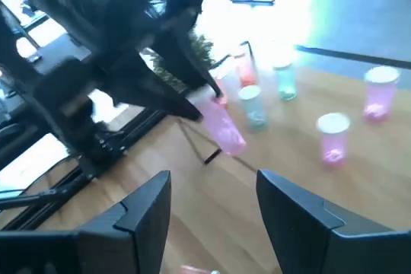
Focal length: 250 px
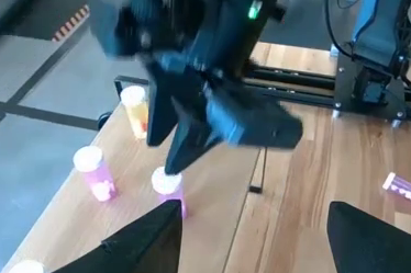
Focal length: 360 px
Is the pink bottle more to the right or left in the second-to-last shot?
right

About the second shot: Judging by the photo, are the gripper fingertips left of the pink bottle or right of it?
right

